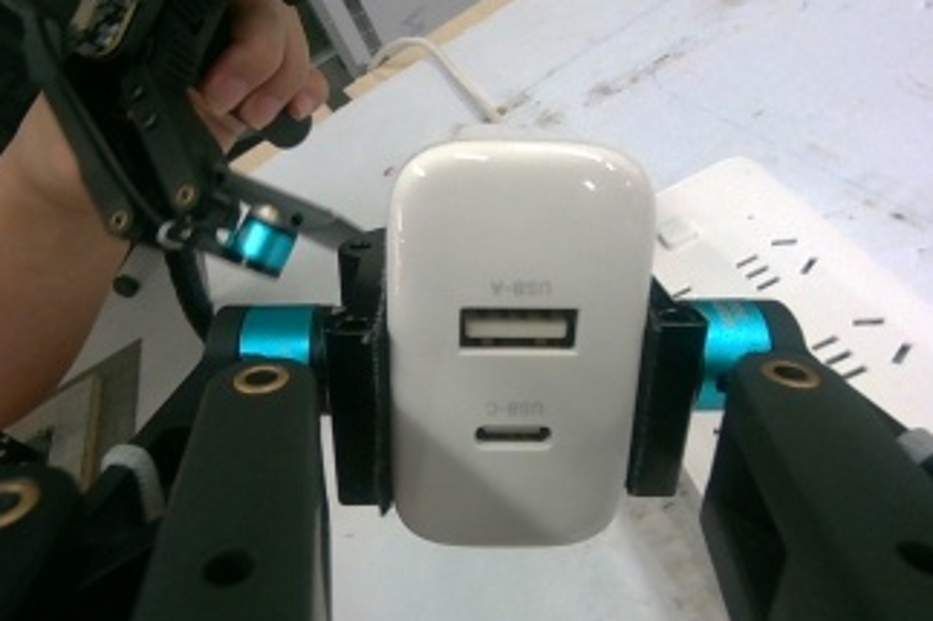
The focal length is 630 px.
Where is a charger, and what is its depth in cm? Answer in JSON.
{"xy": [521, 215], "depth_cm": 8.1}
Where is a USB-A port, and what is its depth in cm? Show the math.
Position in the image: (495, 327)
Opposite edges: (460, 329), (573, 329)
Apparent span = 573 - 460 = 113 px
Physical span ≈ 1.5 cm
Distance from the camera = focal length · physical span / apparent span = 630 · 1.5 / 113 = 8.4 cm
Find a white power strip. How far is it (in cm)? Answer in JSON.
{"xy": [746, 246], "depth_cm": 22.5}
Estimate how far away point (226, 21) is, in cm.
20.3
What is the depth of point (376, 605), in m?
0.23
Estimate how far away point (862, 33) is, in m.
0.32
